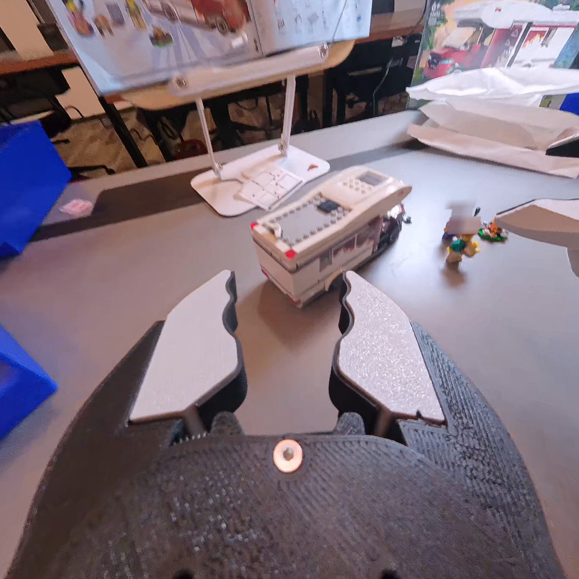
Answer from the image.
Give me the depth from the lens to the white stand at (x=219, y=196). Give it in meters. Roughly 0.414 meters.
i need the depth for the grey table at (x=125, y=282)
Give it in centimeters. Roughly 31.3 centimeters.
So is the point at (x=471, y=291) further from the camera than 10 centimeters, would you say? Yes.
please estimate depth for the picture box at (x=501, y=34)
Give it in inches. Roughly 17.5 inches.
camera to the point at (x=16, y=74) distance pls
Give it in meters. Roughly 1.111 meters.
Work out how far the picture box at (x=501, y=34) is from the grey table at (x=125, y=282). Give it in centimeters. Roughly 76.4 centimeters.
